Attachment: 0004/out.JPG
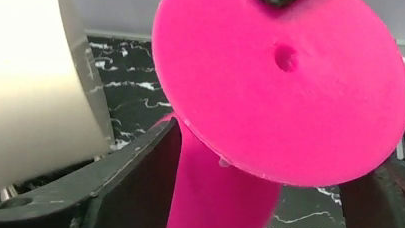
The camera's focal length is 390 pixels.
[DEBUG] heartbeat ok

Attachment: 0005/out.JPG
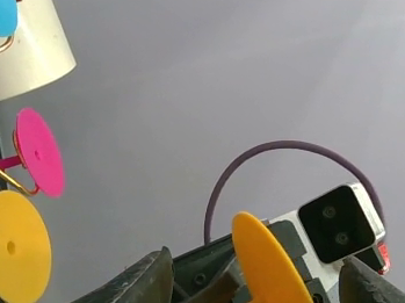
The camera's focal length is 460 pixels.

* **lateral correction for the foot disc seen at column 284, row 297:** Right 1 centimeter
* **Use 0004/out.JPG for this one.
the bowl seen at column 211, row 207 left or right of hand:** Left
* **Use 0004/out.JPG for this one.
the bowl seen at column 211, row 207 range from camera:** 17 centimeters
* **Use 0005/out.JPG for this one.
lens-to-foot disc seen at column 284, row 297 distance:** 17 centimeters
